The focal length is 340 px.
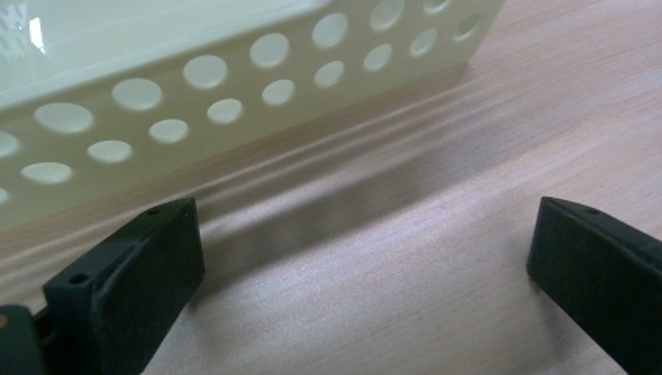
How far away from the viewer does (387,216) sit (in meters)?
0.10

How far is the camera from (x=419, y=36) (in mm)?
97

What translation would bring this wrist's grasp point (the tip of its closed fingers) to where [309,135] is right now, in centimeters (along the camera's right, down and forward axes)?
(-1.7, -2.5, 0.0)

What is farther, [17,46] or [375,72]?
[17,46]

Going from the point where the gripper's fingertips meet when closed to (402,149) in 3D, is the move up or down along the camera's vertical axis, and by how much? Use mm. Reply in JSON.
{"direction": "up", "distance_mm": 20}

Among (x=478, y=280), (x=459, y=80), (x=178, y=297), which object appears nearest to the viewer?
(x=178, y=297)

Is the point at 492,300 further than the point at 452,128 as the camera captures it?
No

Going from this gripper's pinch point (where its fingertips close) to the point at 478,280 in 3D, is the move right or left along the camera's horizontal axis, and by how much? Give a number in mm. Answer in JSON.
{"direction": "right", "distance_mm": 33}

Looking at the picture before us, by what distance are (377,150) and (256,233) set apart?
4.7 cm

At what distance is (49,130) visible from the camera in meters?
0.07

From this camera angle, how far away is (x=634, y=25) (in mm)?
134

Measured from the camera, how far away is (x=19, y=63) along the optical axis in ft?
0.41

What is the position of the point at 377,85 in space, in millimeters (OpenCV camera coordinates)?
(15, -34, 111)

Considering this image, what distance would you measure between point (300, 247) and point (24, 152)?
0.07 m

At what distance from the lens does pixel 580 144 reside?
0.372ft

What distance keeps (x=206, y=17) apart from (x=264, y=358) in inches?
4.93

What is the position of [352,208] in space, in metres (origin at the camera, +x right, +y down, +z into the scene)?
(0.006, 0.006, 0.104)

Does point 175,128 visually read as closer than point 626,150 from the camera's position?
Yes

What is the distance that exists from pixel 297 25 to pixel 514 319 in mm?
94

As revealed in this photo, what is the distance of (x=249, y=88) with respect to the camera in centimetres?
8.6

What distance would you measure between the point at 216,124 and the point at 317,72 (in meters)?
0.03

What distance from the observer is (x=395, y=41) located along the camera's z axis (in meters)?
0.09

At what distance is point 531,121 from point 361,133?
60 mm

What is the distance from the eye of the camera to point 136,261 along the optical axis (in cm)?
6.2

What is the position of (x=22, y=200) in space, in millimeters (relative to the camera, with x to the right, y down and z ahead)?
(-80, 3, 87)

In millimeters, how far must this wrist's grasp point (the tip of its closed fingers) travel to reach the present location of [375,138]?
25

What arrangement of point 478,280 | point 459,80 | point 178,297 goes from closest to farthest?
1. point 178,297
2. point 478,280
3. point 459,80
